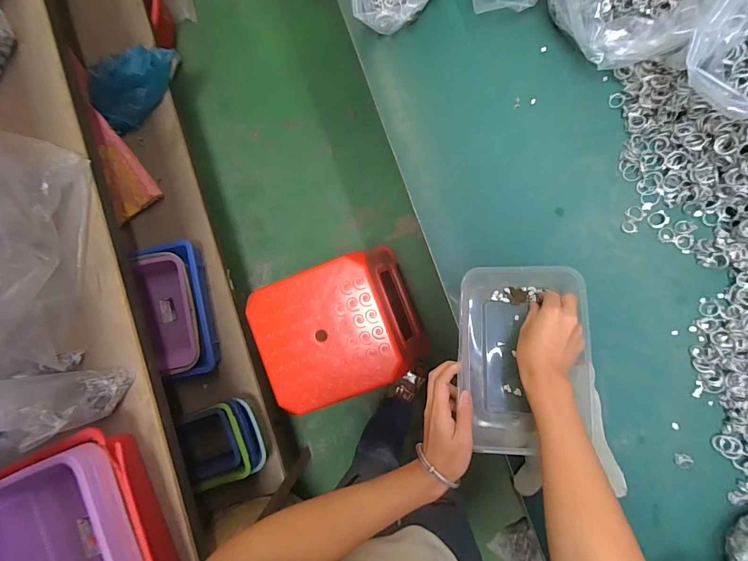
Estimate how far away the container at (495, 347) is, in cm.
46.0
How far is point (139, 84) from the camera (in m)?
1.002
